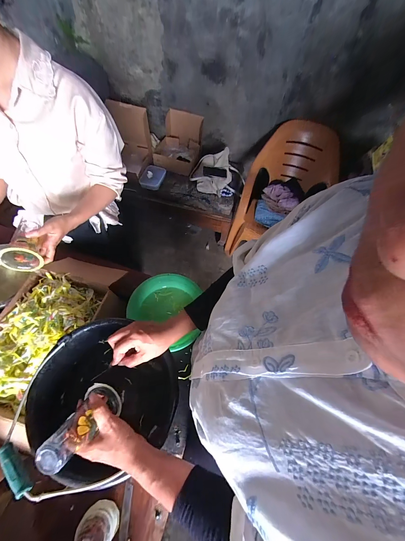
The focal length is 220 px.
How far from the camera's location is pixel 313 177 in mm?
1625

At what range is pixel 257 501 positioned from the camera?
18.2 centimetres

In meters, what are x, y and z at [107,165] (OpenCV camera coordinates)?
(-0.255, -0.282, 0.584)

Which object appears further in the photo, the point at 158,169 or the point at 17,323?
the point at 158,169

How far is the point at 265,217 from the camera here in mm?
1449

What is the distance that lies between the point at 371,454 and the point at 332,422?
0.025m

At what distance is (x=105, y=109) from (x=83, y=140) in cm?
9.4

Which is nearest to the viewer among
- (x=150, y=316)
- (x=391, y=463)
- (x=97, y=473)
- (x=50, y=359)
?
(x=391, y=463)

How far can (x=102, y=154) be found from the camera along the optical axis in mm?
558

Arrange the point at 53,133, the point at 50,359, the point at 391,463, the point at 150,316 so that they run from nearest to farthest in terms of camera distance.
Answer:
the point at 391,463 → the point at 50,359 → the point at 53,133 → the point at 150,316

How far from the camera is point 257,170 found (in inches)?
57.16

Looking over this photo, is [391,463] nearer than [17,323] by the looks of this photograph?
Yes

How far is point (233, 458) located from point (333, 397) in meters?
0.118

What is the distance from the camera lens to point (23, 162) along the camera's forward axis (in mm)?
517

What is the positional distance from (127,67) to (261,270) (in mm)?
1613

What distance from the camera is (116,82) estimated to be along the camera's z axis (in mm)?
1372

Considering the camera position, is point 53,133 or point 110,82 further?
point 110,82

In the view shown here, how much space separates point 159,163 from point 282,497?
5.288 ft

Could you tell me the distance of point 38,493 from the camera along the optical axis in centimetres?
31.7

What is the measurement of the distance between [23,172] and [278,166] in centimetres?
140.5

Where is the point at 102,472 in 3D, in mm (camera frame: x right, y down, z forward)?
(-159, 320, 347)

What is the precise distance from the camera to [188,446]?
21.47 inches

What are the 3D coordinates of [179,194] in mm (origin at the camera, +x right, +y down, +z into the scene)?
(-150, -501, 1446)
